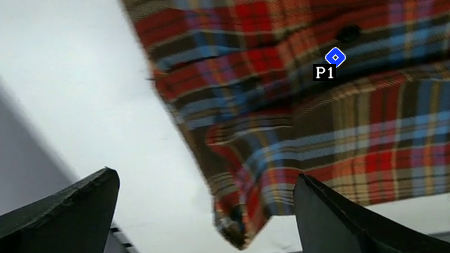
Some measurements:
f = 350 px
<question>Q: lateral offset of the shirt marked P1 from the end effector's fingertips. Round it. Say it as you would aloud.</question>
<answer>Right eight centimetres</answer>
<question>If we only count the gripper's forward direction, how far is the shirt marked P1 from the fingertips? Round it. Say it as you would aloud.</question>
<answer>Nine centimetres</answer>
